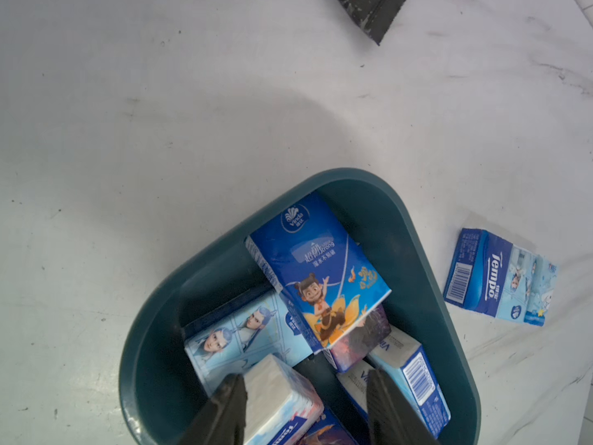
finger alignment to the box at pixel x=316, y=266: 10 mm to the right, then 2 mm up
fingers to the pale blue packet at pixel x=250, y=328 forward along the gripper's axis: 57 mm
the pale blue packet at pixel x=250, y=328 side-to-side offset from the fingertips: 28 mm to the left
